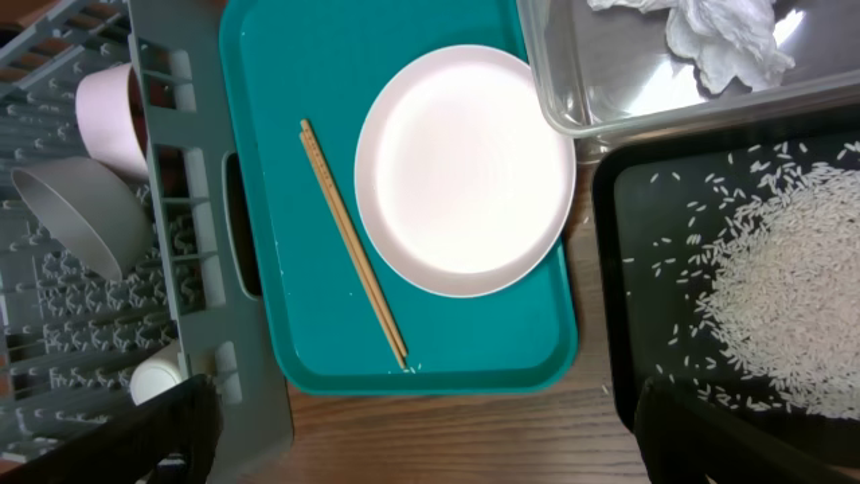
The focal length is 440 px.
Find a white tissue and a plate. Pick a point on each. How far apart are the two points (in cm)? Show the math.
White tissue: at (718, 28), depth: about 22.8 cm
Plate: at (466, 163), depth: about 34.7 cm
Offset across the image: about 13.2 cm
Depth offset = 34.7 - 22.8 = 11.9 cm
Straight-line distance = sqrt(offset across the image^2 + depth offset^2) = sqrt(13.2^2 + 11.9^2) = 17.8 cm
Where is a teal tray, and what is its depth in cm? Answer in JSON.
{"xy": [315, 53], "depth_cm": 41.0}
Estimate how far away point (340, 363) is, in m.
0.425
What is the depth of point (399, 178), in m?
0.375
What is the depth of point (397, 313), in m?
0.390
